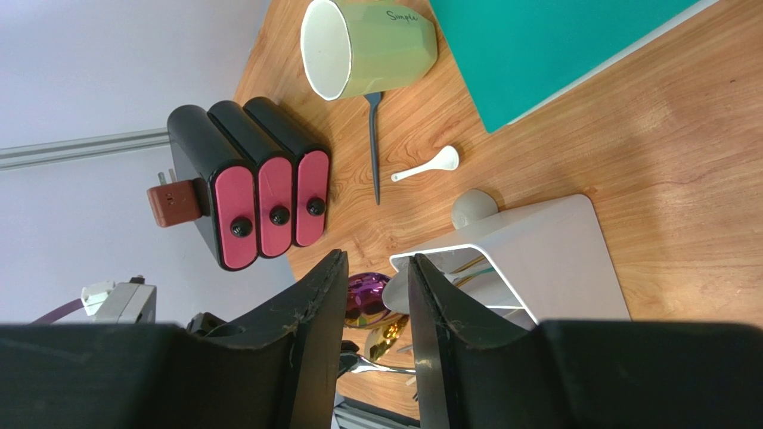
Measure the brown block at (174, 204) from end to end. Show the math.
Actual span ≈ 5.7 cm
Endpoints: (169, 183), (179, 223)
Span in pixels = sqrt((179 - 169)^2 + (223 - 183)^2) = 41 px
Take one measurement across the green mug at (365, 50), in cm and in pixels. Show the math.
Actual span ≈ 12.6 cm
Endpoints: (301, 50), (436, 50)
Span in pixels = 436 - 301 = 135 px
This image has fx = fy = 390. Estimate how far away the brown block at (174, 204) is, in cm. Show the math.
Depth = focal length * actual span / span in pixels = 390 * 5.7 / 41 = 54.2 cm
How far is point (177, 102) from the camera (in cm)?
78.2
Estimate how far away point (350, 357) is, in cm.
29.7
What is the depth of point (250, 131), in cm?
57.3
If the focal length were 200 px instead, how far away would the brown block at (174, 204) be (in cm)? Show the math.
Depth = focal length * actual span / span in pixels = 200 * 5.7 / 41 = 27.8 cm
